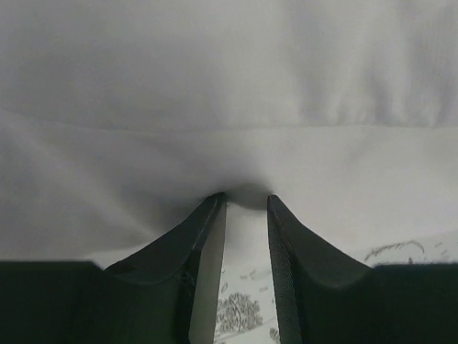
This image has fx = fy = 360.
The straight-line distance between the gripper tips and the white fabric at (350,74) is 3 inches.
